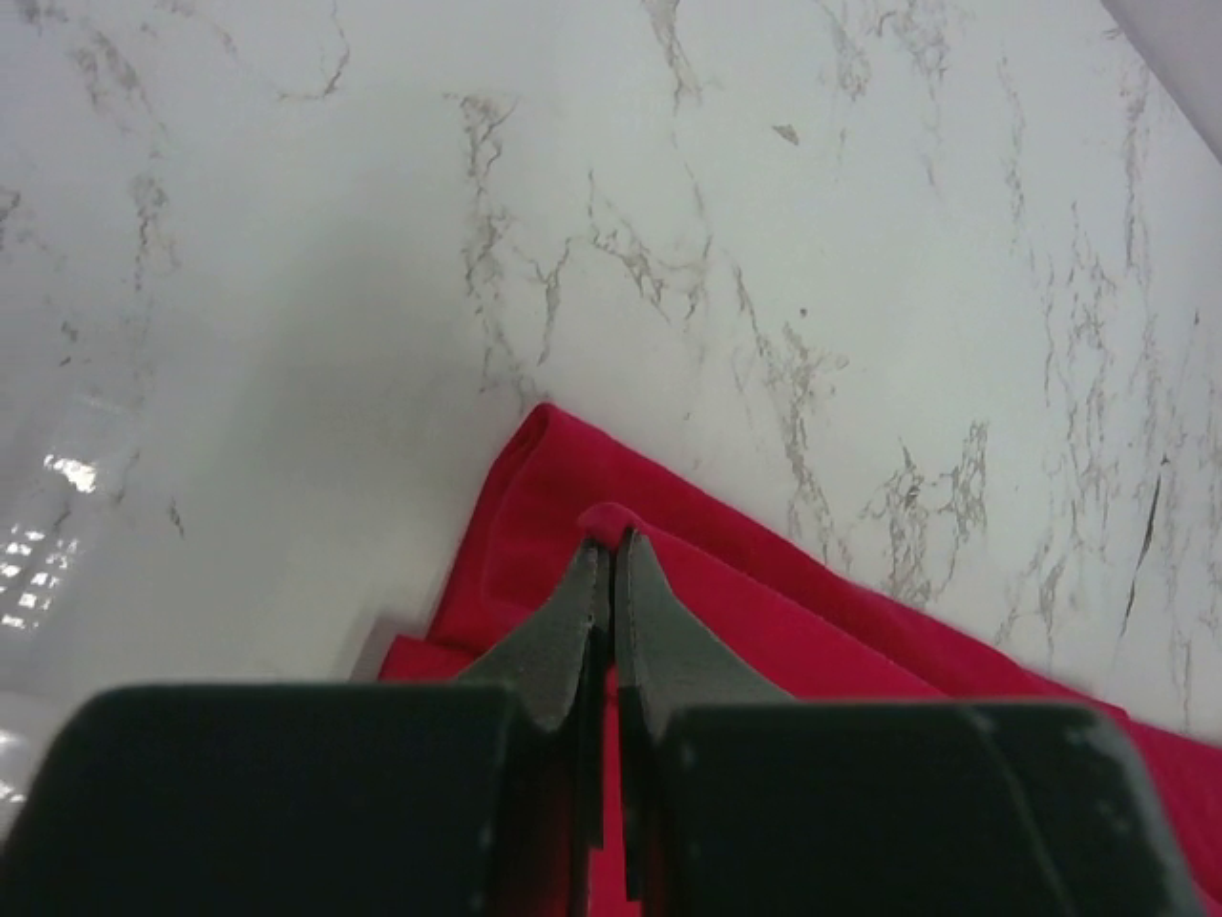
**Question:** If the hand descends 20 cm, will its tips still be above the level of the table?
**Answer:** No.

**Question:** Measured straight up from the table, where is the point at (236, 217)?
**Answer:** About 0 cm.

